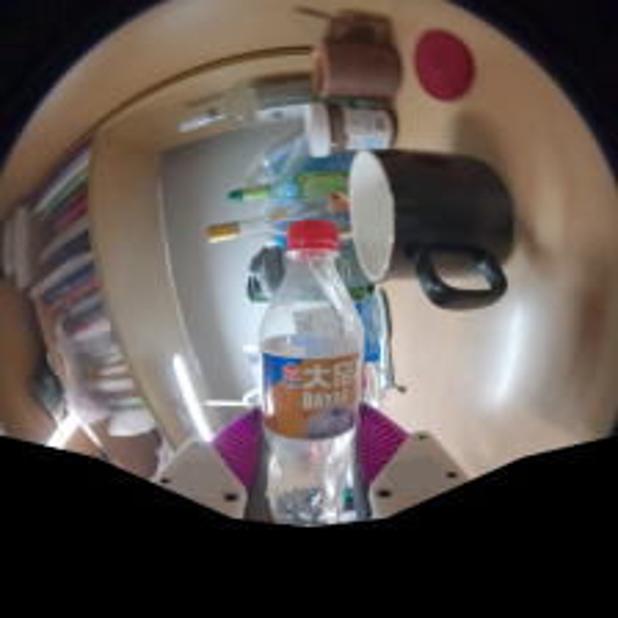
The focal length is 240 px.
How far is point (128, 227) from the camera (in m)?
0.343
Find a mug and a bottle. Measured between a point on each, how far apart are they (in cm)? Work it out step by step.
Mug: pixel (426, 216), depth ≈ 11.3 cm
Bottle: pixel (313, 340), depth ≈ 9.8 cm
Difference in the image plane ≈ 8.8 cm
Depth difference = 11.3 − 9.8 = 1.5 cm
Straight-line distance = √(difference in the image plane² + depth difference²) = √(8.8² + 1.5²) = 8.9 cm
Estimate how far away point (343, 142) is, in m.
0.248
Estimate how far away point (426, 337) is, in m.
0.274
